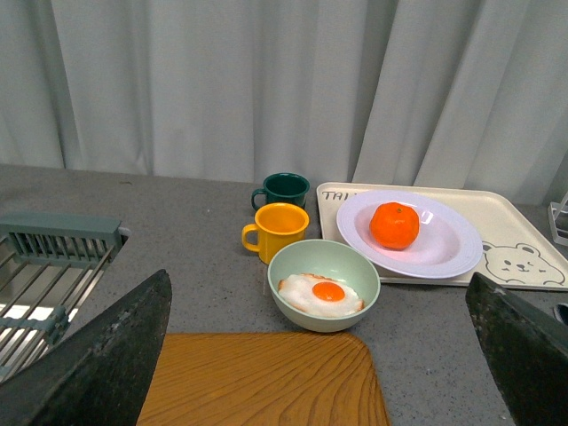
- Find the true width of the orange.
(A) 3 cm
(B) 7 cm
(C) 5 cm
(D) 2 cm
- (B) 7 cm
